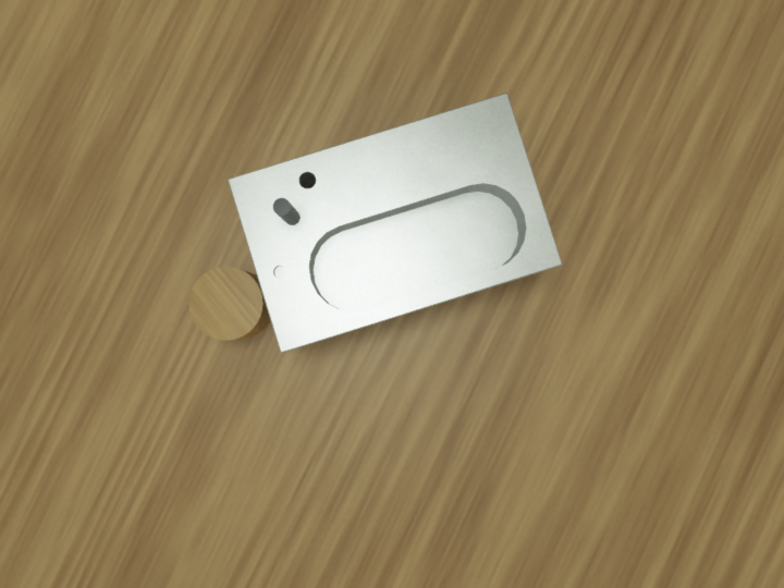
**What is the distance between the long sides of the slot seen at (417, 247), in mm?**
32 mm

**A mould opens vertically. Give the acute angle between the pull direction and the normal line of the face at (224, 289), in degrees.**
0°

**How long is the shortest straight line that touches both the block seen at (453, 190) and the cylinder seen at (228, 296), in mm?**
4 mm

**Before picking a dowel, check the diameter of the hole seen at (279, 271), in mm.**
5 mm

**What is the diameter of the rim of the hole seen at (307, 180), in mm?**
6 mm

